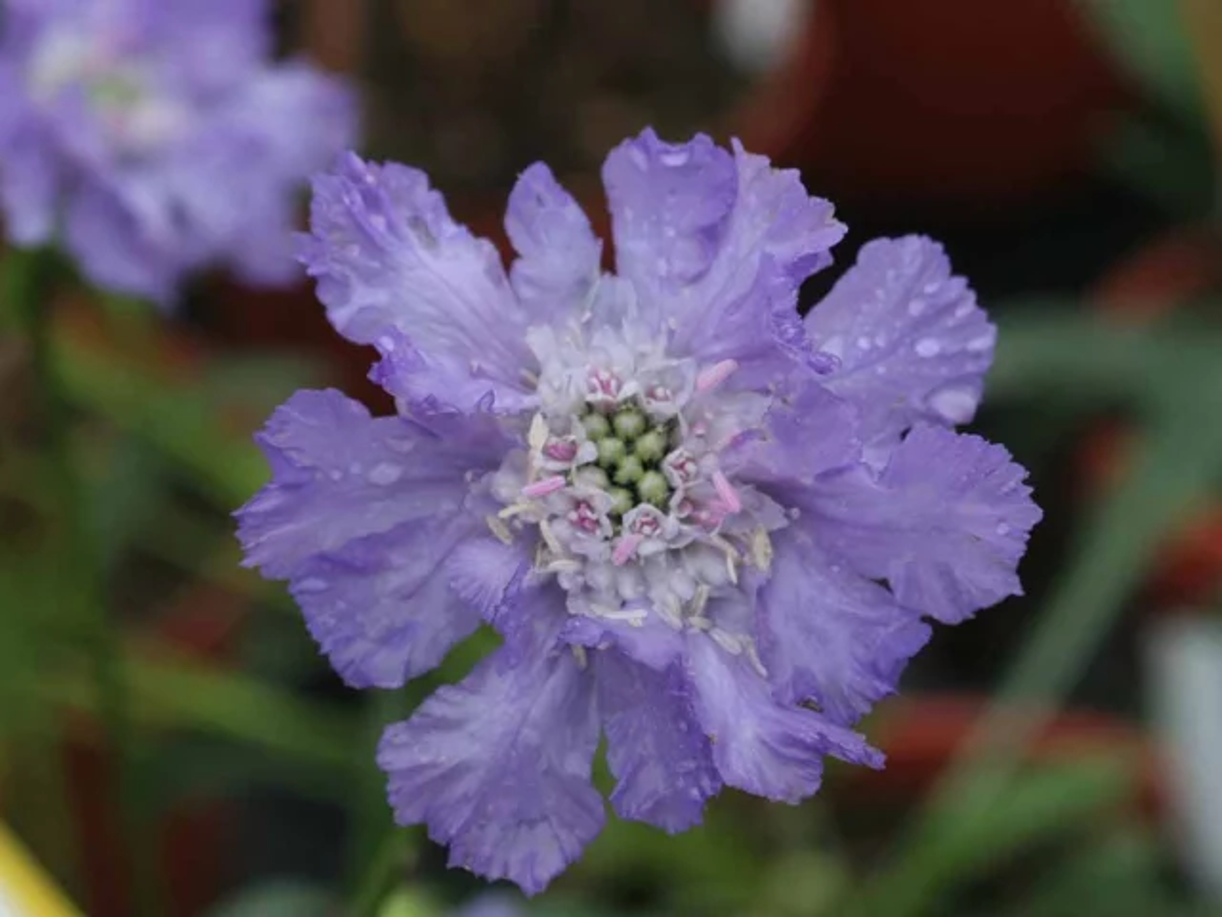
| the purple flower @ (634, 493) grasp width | 6 cm |
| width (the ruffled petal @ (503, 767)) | 2 cm |
